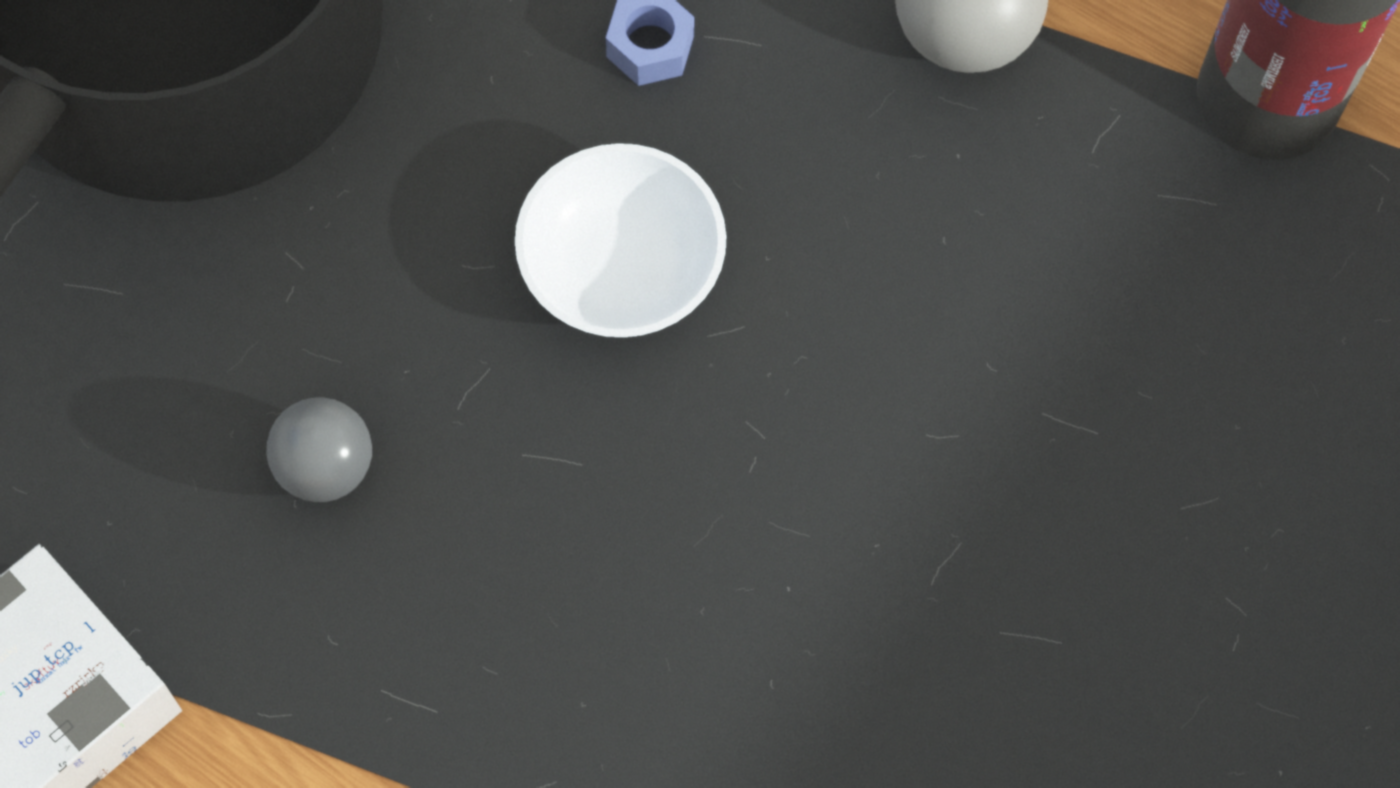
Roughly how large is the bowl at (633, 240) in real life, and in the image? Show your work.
Actual span ≈ 8.2 cm
Edges: (515, 240), (725, 240)
Apparent span = 725 - 515 = 210 px
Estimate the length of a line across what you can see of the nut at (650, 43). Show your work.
Actual span ≈ 3.4 cm
Edges: (606, 43), (691, 43)
Apparent span = 691 - 606 = 85 px
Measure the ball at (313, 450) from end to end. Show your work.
Actual span ≈ 3.9 cm
Edges: (267, 450), (371, 450)
Apparent span = 371 - 267 = 104 px
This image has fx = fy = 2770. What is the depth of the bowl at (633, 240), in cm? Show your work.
Depth = focal length · actual span / apparent span = 2770 · 8.2 / 210 = 108.2 cm
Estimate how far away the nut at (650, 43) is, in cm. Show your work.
Depth = focal length · actual span / apparent span = 2770 · 3.4 / 85 = 110.8 cm
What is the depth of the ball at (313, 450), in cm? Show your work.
Depth = focal length · actual span / apparent span = 2770 · 3.9 / 104 = 103.9 cm
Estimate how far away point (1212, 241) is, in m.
1.11
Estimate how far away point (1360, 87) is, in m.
1.14
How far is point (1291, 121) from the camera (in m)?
1.09
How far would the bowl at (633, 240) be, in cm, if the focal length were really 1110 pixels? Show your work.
Depth = focal length · actual span / apparent span = 1110 · 8.2 / 210 = 43.3 cm
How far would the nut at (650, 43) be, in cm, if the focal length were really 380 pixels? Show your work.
Depth = focal length · actual span / apparent span = 380 · 3.4 / 85 = 15.2 cm
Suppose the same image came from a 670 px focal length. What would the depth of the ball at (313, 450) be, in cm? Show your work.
Depth = focal length · actual span / apparent span = 670 · 3.9 / 104 = 25.1 cm
